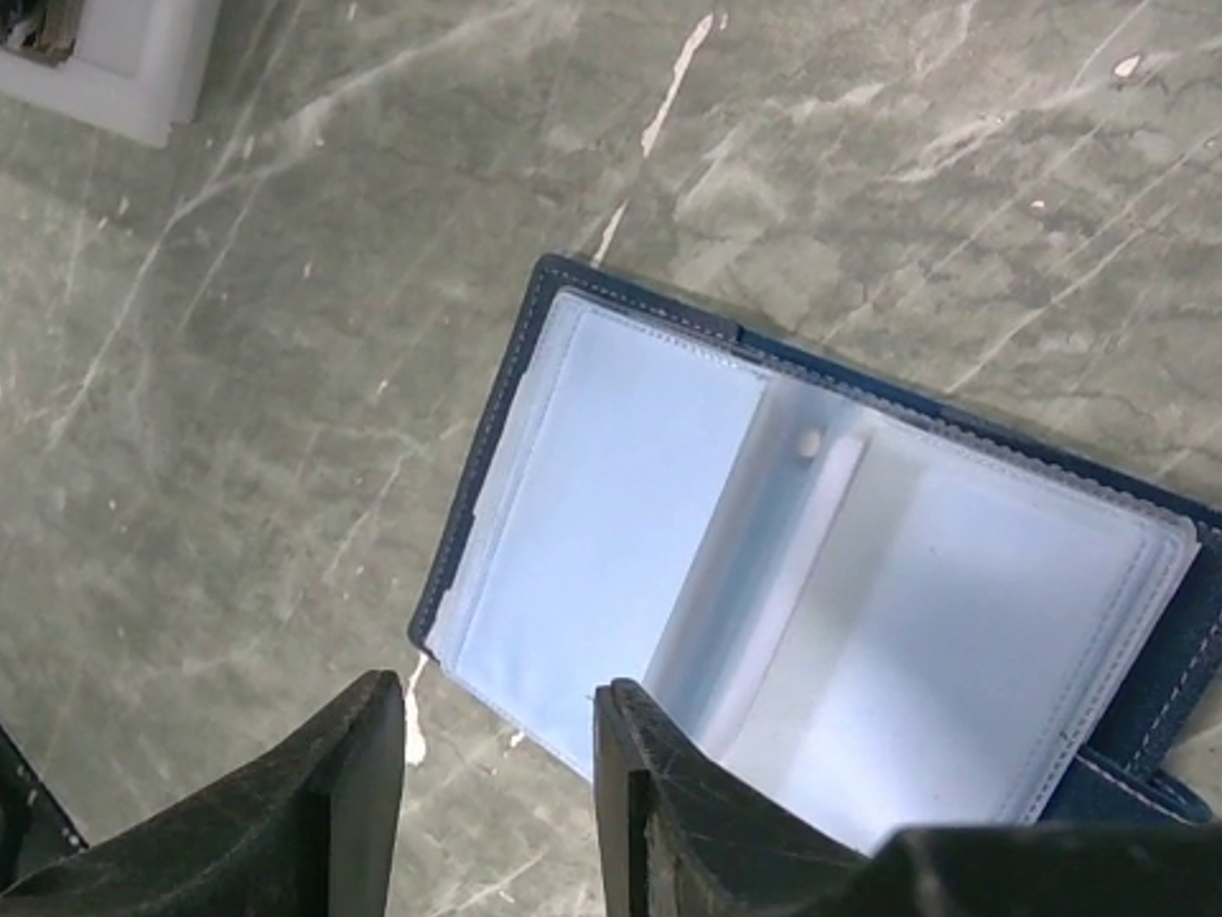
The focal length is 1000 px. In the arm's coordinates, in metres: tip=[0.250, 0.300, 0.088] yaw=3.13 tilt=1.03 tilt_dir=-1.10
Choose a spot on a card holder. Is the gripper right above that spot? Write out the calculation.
Card holder: pixel (734, 526)
Spot straight below the gripper: (723, 651)
Error right in the image ≈ 0.002 m
Error up in the image ≈ 0.025 m
Image right, in the arm's axes = (cos(yaw), sin(yaw)) = (cos(3.13), sin(3.13)) = (-1.000, 0.012)
Image up, in the arm's axes = (-sin(yaw), cos(yaw)) = (-0.012, -1.000)
Move = error right × image right + error up × image up = 0.002 × (-1.000, 0.012) + 0.025 × (-0.012, -1.000) = (-0.002, -0.025) m
Target = tip + move = (0.250, 0.300) + (-0.002, -0.025) = (0.248, 0.275) m
Distance to move = √((-0.002)² + (-0.025)²) = 0.025 m
Lined up (within 0.02 m)? 0.025 ≥ 0.02, so no
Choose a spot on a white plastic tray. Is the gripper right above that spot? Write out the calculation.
White plastic tray: pixel (136, 75)
Spot straight below the gripper: (723, 651)
Error right in the image ≈ -0.196 m
Error up in the image ≈ 0.168 m
Image right, in the arm's axes = (cos(yaw), sin(yaw)) = (cos(3.13), sin(3.13)) = (-1.000, 0.012)
Image up, in the arm's axes = (-sin(yaw), cos(yaw)) = (-0.012, -1.000)
Move = error right × image right + error up × image up = -0.196 × (-1.000, 0.012) + 0.168 × (-0.012, -1.000) = (0.194, -0.170) m
Target = tip + move = (0.250, 0.300) + (0.194, -0.170) = (0.444, 0.130) m
Distance to move = √(0.194² + (-0.170)²) = 0.258 m
Lined up (within 0.02 m)? 0.258 ≥ 0.02, so no
